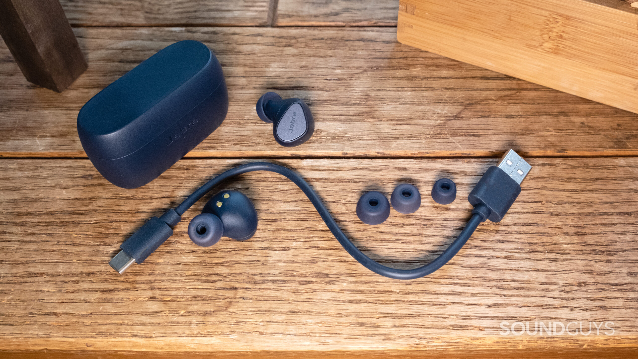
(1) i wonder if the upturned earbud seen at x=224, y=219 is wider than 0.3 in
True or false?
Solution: True.
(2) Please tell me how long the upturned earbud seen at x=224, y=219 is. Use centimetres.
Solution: 2.7 cm.
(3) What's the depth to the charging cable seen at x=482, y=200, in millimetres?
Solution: 225 mm.
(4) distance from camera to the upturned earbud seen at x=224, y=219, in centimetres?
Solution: 21.9 cm.
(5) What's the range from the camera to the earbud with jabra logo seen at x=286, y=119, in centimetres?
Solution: 24.2 cm.
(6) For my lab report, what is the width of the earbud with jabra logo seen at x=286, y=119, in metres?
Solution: 0.019 m.
